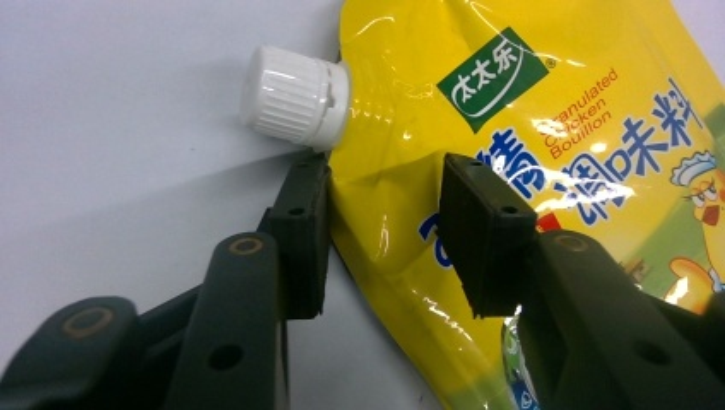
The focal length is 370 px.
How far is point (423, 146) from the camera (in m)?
0.10
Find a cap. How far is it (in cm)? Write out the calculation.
Pixel: (294, 93)
Endpoints: (244, 83), (346, 112)
Size in pixels = √((346 - 244)² + (112 - 83)²) = 106 px
Actual size ≈ 2.4 cm
Distance from the camera = focal length · actual size / size in pixels = 370 · 2.4 / 106 = 8.4 cm
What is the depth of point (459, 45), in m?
0.11
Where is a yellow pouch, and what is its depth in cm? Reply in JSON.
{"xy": [563, 89], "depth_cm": 11.3}
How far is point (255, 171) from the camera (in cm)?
9.8
